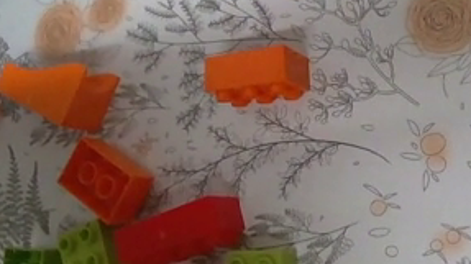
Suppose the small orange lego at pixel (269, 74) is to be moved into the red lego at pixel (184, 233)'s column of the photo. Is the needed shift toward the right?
no
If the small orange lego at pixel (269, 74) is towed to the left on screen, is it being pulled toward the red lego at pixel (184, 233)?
yes
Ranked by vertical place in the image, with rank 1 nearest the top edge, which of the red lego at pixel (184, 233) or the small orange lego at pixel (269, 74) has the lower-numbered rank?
the small orange lego
